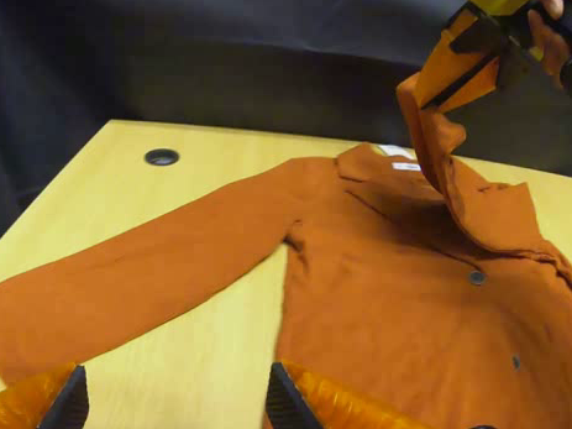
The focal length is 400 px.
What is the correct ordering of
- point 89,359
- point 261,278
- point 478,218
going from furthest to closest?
point 478,218 → point 261,278 → point 89,359

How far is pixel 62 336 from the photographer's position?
278mm

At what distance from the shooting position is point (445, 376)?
0.971 feet

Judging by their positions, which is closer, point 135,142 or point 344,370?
point 344,370

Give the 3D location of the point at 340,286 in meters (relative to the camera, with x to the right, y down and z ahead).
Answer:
(0.056, 0.080, 0.387)

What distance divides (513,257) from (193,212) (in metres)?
0.422

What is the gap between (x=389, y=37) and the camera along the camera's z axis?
0.535 meters

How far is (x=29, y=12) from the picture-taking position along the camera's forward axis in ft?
1.525

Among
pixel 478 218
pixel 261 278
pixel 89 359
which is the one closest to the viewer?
pixel 89 359

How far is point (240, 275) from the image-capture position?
1.252 ft

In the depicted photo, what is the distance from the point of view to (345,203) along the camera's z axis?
1.725 ft

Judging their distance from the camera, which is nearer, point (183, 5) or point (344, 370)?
point (344, 370)

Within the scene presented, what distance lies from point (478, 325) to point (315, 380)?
11.49 inches

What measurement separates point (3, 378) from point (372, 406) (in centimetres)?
27.7

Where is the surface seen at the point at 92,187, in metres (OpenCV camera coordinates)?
(-0.262, -0.043, 0.490)

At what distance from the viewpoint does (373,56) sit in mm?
556

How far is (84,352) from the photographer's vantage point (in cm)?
27.0

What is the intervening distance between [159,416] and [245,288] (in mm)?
163

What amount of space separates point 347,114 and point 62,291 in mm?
536

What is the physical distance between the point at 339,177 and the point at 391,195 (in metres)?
0.084

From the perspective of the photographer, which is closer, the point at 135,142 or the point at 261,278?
the point at 261,278

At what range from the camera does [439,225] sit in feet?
1.651

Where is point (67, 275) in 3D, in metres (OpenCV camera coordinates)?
(-0.212, 0.070, 0.341)
